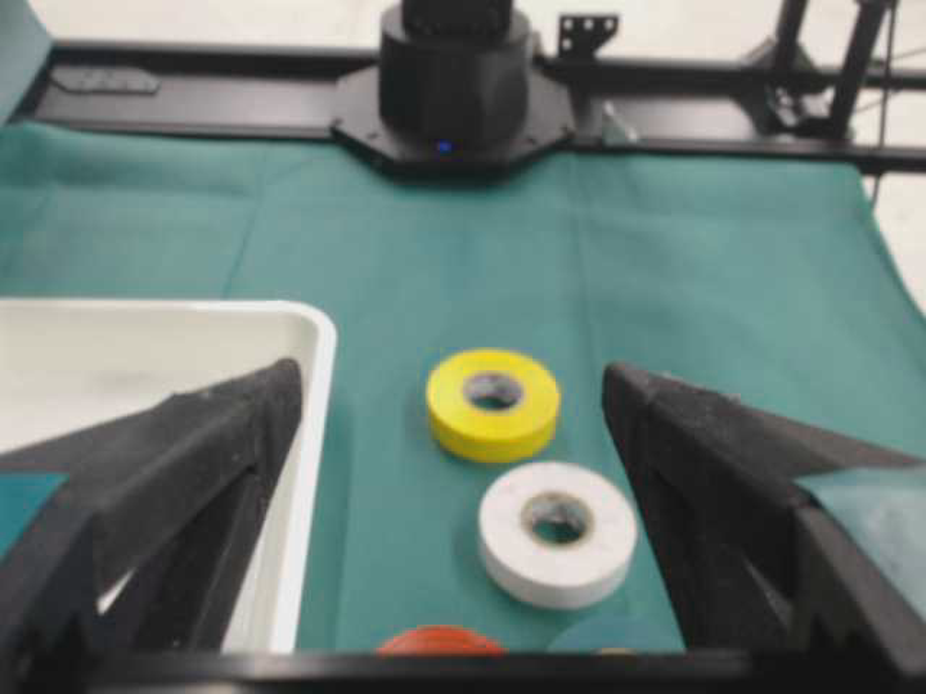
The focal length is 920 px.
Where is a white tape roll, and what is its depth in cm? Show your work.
Pixel: (557, 527)
Endpoints: (481, 535), (635, 535)
Size in the image = 635 - 481 = 154 px
Actual size ≈ 7.5 cm
Distance from the camera = focal length · actual size / size in the image = 920 · 7.5 / 154 = 44.8 cm
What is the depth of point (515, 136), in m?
0.749
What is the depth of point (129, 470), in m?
0.102
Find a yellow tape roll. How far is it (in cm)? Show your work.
Pixel: (494, 398)
Endpoints: (428, 406), (559, 406)
Size in the image = 559 - 428 = 131 px
Actual size ≈ 7.2 cm
Distance from the camera = focal length · actual size / size in the image = 920 · 7.2 / 131 = 50.6 cm
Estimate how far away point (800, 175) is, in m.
0.753
